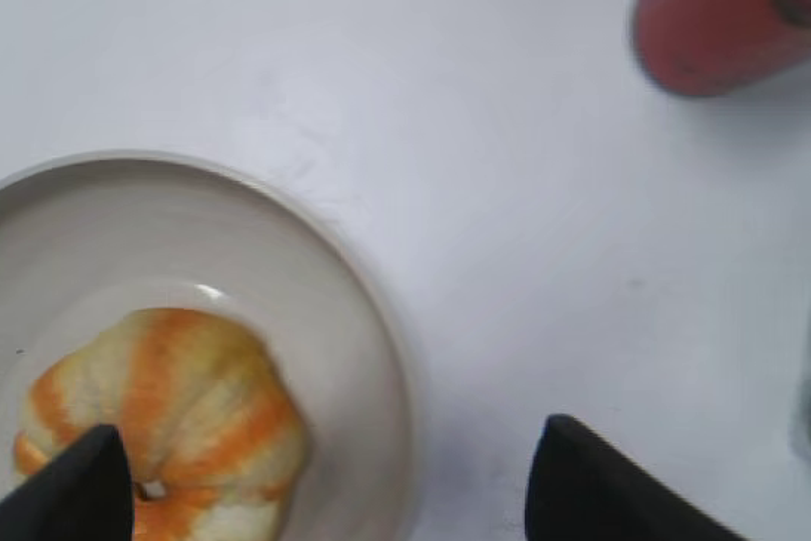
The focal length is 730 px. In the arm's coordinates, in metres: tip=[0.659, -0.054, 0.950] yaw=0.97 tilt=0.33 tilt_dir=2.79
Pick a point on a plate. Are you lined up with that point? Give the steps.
Plate: at (352, 341)
Where the gripper would land: (360, 350)
Gap right in the picture ≈ -0.003 m
Gap up in the picture ≈ 0.003 m
Picture right, in the arm's axes = (cos(yaw), sin(yaw)) = (cos(0.97), sin(0.97)) = (0.565, 0.825)
Picture up, in the arm's axes = (-sin(yaw), cos(yaw)) = (-0.825, 0.565)
Move = gap right · picture right + gap up · picture up = -0.003 · (0.565, 0.825) + 0.003 · (-0.825, 0.565) = (-0.004, -0.001) m
Target = tip + move = (0.659, -0.054) + (-0.004, -0.001) = (0.655, -0.055) m
Distance to move = √((-0.004)² + (-0.001)²) = 0.004 m
Lined up (within 0.02 m)? 0.004 < 0.02, so yes
